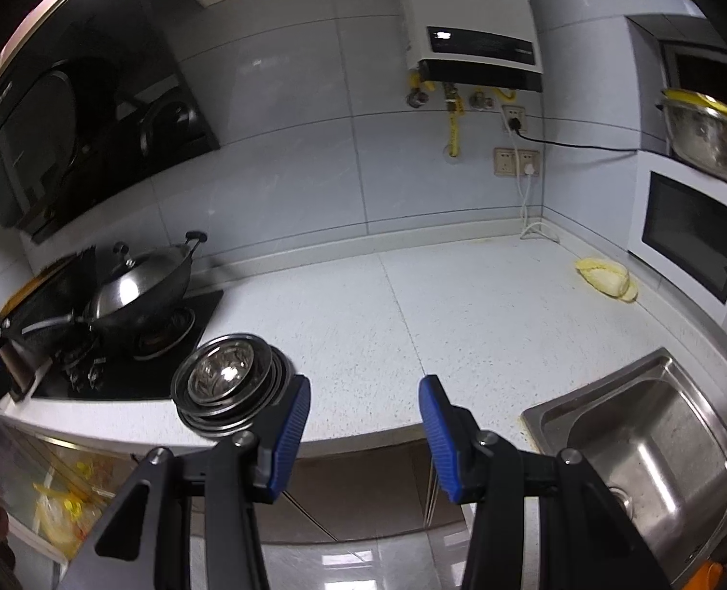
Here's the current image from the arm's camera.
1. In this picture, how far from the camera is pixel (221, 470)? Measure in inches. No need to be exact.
About 2 inches
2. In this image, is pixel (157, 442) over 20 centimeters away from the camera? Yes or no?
Yes
